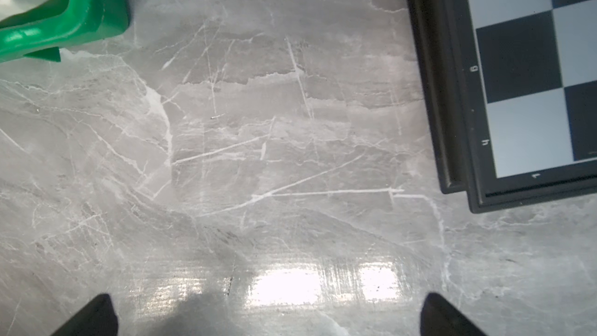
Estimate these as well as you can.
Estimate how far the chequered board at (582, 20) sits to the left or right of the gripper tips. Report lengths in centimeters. right 15.0
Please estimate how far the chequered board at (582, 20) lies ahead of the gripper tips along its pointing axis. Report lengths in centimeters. 9.5
